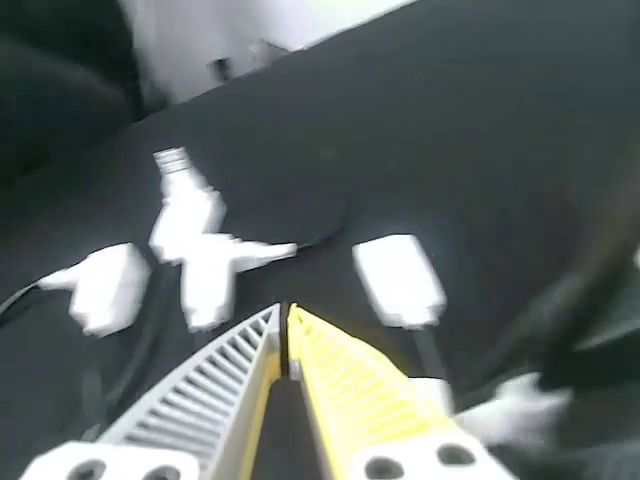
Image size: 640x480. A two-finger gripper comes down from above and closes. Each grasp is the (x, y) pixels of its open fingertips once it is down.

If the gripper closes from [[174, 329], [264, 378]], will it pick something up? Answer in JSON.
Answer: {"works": false, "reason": "slips"}

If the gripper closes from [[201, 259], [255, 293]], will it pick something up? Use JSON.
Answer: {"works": true}

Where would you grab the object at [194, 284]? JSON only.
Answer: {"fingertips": [[177, 274], [251, 318]]}

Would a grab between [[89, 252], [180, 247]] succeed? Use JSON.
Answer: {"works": false, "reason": "misses"}

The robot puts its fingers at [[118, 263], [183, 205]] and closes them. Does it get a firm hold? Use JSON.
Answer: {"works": false, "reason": "finger_hits_object"}

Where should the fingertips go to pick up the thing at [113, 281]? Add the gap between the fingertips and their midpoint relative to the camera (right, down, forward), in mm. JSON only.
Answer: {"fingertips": [[68, 315], [151, 253]], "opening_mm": 63, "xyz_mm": [-128, 31, 297]}

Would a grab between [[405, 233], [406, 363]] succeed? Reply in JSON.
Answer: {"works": true}

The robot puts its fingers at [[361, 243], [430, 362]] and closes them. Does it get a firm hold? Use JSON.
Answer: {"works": true}

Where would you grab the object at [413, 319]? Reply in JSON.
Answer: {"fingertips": [[357, 306], [443, 278]]}

